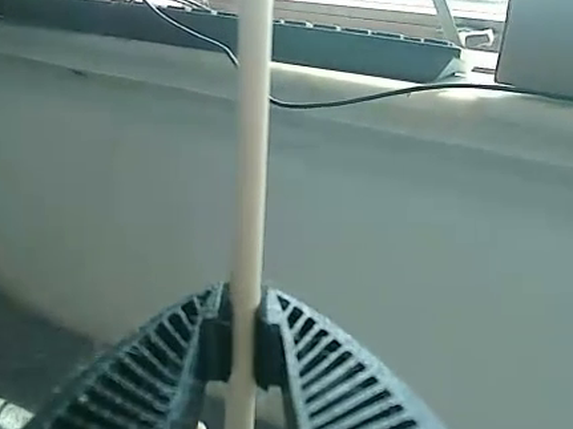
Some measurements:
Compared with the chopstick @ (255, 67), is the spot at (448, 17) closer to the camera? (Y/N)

N

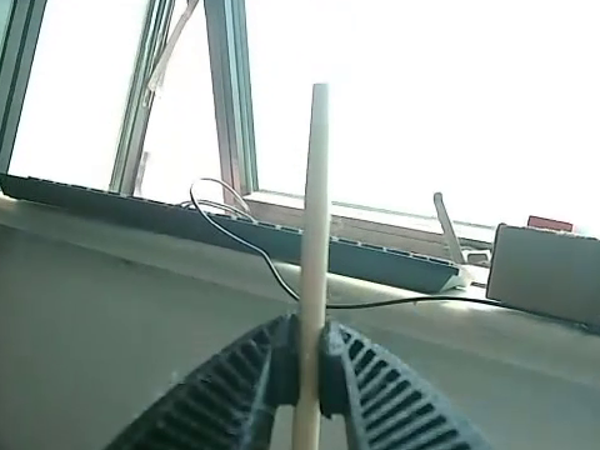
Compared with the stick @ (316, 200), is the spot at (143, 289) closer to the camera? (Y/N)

N

